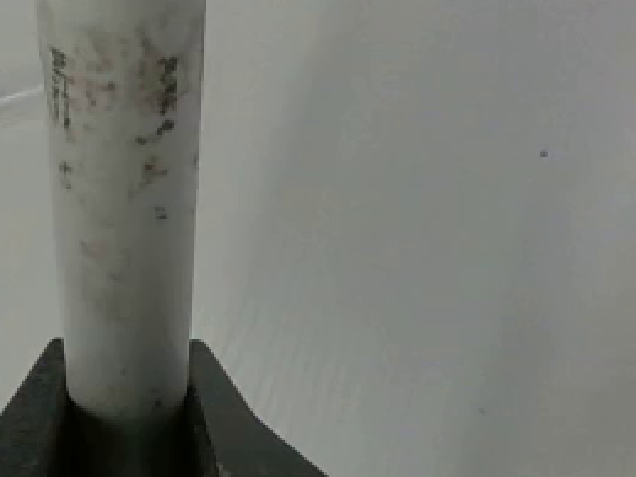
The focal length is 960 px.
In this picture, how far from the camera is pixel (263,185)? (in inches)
11.6 inches.

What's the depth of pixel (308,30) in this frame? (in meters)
0.302 meters.

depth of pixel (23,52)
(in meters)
0.322 meters.

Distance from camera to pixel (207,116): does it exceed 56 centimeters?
No.

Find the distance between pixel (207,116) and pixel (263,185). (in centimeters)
3.0 centimeters.

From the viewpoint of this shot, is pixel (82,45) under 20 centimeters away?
Yes.

